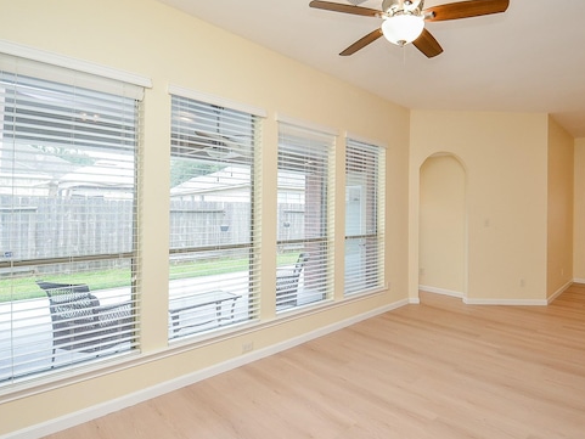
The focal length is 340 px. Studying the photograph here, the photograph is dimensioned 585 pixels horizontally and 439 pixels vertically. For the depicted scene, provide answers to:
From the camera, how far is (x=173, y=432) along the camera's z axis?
224cm

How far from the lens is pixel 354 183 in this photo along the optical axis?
4231 millimetres

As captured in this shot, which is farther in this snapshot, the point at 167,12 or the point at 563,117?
the point at 563,117

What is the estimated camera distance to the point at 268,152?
10.8ft

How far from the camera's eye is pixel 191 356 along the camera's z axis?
2870 mm

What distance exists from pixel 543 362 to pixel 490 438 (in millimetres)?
1488

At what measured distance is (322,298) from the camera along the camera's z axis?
12.8 feet

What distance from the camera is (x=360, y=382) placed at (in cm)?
274

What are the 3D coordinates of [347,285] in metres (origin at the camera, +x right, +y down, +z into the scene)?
(0.71, 0.82, 4.17)

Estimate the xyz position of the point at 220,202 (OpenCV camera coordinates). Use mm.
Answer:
(-607, -150, 3039)

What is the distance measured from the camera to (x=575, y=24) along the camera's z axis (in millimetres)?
2488

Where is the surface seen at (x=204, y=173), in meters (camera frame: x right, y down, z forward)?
(-0.72, -0.39, 2.95)

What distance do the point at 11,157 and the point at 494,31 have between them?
360 centimetres

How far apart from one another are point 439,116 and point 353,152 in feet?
5.99

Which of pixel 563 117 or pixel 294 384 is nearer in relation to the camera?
pixel 294 384

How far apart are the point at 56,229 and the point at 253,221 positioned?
4.82 ft

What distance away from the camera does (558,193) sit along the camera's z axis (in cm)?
535

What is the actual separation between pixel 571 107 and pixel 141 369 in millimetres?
6019

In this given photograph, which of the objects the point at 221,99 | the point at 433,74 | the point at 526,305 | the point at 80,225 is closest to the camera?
the point at 80,225

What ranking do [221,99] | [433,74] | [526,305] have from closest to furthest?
[221,99] < [433,74] < [526,305]

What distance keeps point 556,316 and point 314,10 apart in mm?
4831

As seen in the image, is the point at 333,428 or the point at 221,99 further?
the point at 221,99

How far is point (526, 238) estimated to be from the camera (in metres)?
4.90
